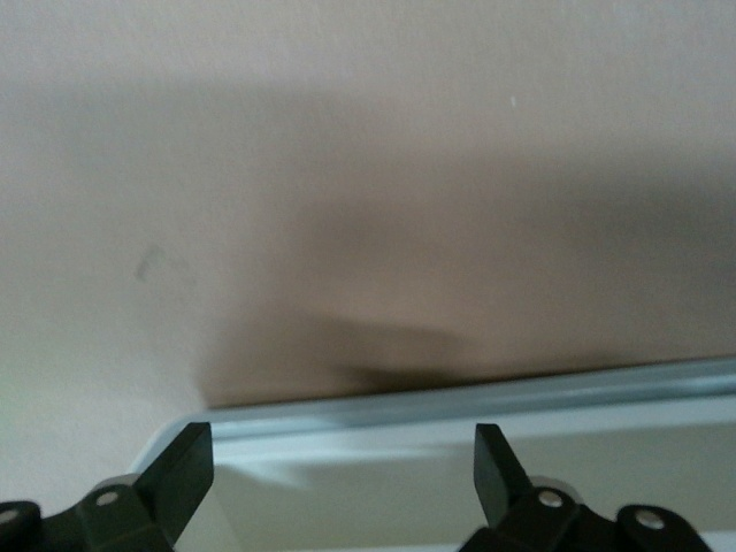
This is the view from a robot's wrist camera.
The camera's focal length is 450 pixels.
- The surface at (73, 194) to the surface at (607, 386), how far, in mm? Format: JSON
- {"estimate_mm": 226}
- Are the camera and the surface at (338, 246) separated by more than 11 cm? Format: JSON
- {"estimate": true}
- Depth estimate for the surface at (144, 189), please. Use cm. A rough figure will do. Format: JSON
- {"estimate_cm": 17}
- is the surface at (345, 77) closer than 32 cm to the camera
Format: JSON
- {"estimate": true}
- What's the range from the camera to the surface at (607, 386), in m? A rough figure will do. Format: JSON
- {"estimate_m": 0.18}
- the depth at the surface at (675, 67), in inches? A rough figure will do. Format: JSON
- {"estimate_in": 5}
